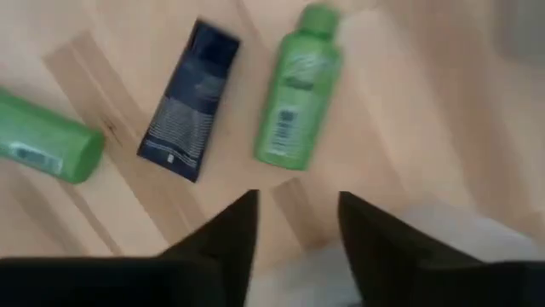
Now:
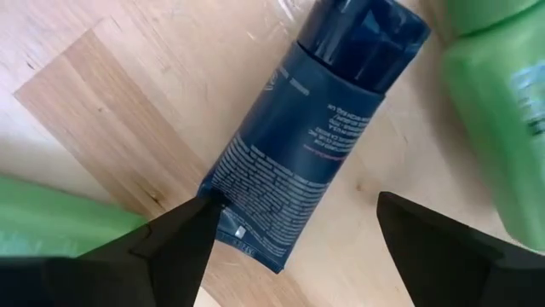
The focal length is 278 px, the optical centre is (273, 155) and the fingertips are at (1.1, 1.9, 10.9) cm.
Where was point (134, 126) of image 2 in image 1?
[103, 84]
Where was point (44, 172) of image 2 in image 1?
[47, 103]
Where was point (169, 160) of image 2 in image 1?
[120, 105]
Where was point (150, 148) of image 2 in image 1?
[110, 97]
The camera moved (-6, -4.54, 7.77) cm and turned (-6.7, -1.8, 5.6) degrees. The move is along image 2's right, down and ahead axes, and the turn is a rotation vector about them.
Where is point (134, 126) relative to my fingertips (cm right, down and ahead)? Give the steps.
Same point in image 1: (103, 84)
Lens distortion: small
With the camera's turn undone = (103, 84) rotated by (6.7, 1.8, -5.6) degrees = (102, 67)
Disparity in y = 67 - 126 = -59 px
Pixels from centre = 67 - 155 = -88 px
Depth = (focal length * move down - pixels from centre * move ahead) / disparity = (278 * (-4.54) - (-88) * 7.77) / (-59) = (-1262.12 - (-683.76)) / (-59) = -578.36 / (-59) = 9.8 cm
Right of the camera = (x - centre x) * depth / focal length = (134 - 273) * 9.8 / 278 = -4.9 cm
Down from the camera = (y - centre y) * depth / focal length = (126 - 155) * 9.8 / 278 = -1.0 cm
Offset = (right, down, depth) - fingertips = (-4.9, -1.0, 9.8) - (1.1, 1.9, 10.9) = (-6.0, -2.9, -1.1) cm
If I closed now, would that point be between the fingertips? no
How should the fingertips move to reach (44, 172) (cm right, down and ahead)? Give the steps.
Same point in image 1: (47, 103)
Lens distortion: small
With the camera's turn undone = (47, 103) rotated by (6.7, 1.8, -5.6) degrees = (50, 92)
Disparity in y = 92 - 172 = -80 px
Pixels from centre = 92 - 155 = -63 px
Depth = (focal length * move down - pixels from centre * move ahead) / disparity = (278 * (-4.54) - (-63) * 7.77) / (-80) = (-1262.12 - (-489.51)) / (-80) = -772.61 / (-80) = 9.7 cm
Right of the camera = (x - centre x) * depth / focal length = (44 - 273) * 9.7 / 278 = -8.0 cm
Down from the camera = (y - centre y) * depth / focal length = (172 - 155) * 9.7 / 278 = 0.6 cm
Offset = (right, down, depth) - fingertips = (-8.0, 0.6, 9.7) - (1.1, 1.9, 10.9) = (-9.1, -1.3, -1.2) cm
If I closed now, would that point be between the fingertips? no
